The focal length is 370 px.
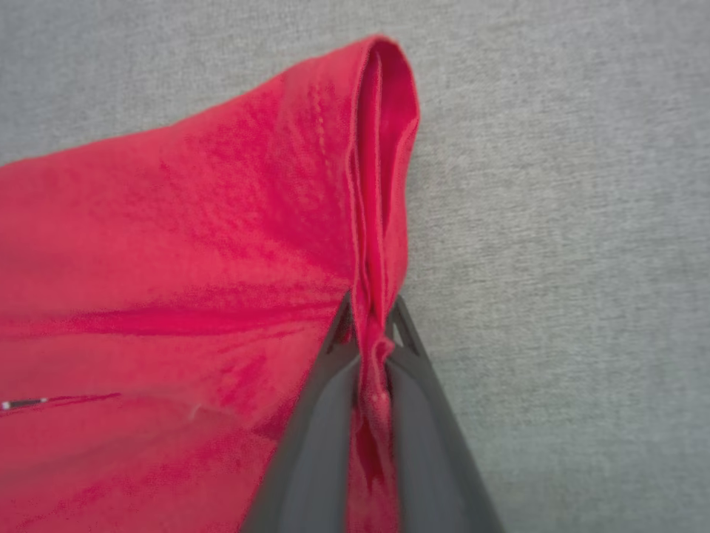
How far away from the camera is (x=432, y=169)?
0.116m

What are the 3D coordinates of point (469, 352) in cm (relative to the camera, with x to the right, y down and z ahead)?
(3.5, 2.6, 11.1)

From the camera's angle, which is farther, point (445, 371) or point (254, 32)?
point (254, 32)

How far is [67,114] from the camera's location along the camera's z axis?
0.455 feet

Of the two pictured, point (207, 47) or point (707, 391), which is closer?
point (707, 391)

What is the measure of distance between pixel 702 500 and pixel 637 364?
0.044m

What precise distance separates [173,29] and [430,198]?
0.119 m

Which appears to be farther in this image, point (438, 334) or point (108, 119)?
point (108, 119)

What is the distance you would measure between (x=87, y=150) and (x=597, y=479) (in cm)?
19.8

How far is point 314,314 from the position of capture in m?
0.112

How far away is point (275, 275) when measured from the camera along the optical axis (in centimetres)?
11.3

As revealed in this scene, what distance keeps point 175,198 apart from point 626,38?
0.158m

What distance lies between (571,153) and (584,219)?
21mm

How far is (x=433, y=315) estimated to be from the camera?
0.371ft

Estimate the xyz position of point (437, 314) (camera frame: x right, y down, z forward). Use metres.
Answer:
(0.026, 0.015, 0.113)

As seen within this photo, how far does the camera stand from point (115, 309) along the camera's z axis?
0.121 m

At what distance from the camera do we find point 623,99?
0.111 metres

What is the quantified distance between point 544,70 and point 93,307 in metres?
0.170

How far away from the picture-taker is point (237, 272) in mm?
116

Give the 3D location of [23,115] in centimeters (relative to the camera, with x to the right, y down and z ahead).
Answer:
(-13.5, -6.1, 14.2)

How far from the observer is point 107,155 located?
12.4 cm
